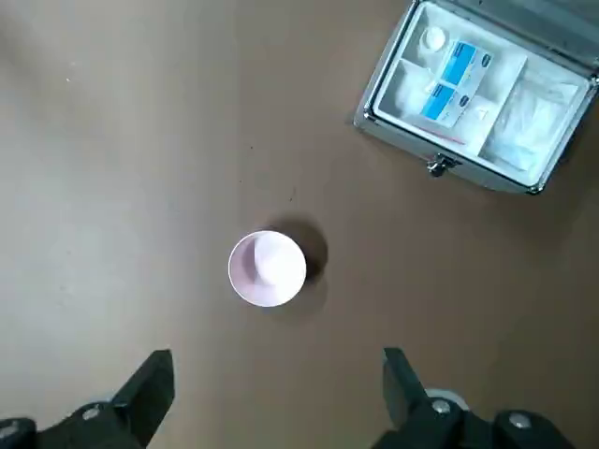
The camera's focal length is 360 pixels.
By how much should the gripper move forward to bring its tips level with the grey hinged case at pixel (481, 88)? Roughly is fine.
32 cm.
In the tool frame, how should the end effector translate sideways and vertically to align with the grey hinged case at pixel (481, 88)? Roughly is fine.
23 cm to the right, 19 cm up.
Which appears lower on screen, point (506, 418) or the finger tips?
Point (506, 418).
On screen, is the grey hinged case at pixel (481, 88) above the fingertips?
Yes.
